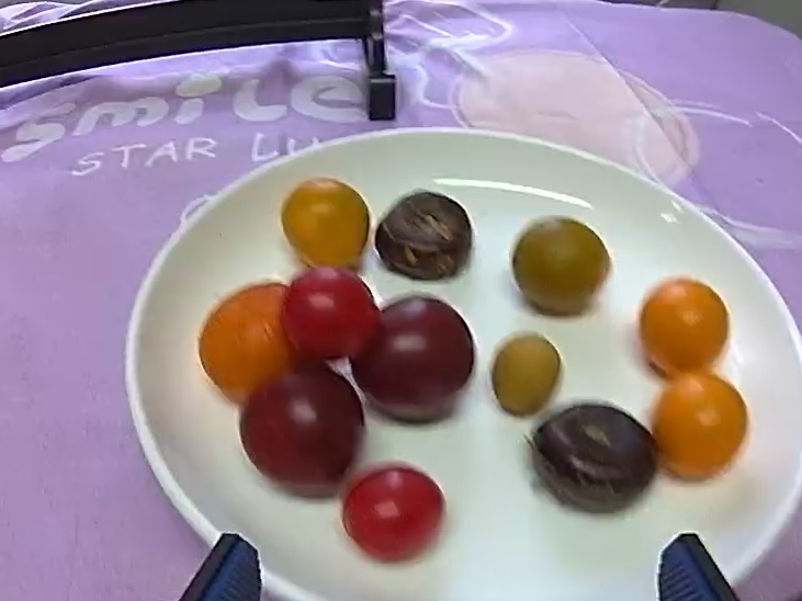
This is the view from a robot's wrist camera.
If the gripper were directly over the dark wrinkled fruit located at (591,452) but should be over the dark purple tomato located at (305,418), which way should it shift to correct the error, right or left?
Left.
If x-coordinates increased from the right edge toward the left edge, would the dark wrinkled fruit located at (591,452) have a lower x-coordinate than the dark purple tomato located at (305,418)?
Yes.
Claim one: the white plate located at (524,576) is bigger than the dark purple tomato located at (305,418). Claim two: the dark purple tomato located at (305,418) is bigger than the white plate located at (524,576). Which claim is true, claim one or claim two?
Claim one.
